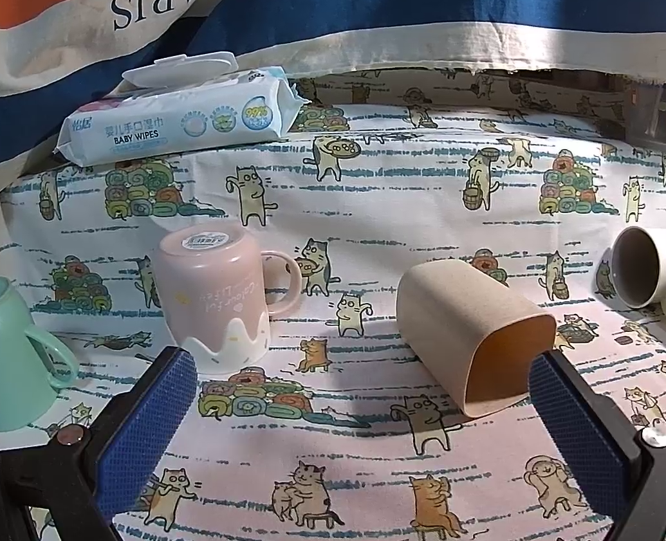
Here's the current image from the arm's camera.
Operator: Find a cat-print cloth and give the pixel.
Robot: (361, 500)
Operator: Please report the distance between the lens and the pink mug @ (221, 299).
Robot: 25.6 centimeters
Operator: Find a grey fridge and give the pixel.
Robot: Not in view
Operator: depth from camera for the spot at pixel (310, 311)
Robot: 35.1 centimeters
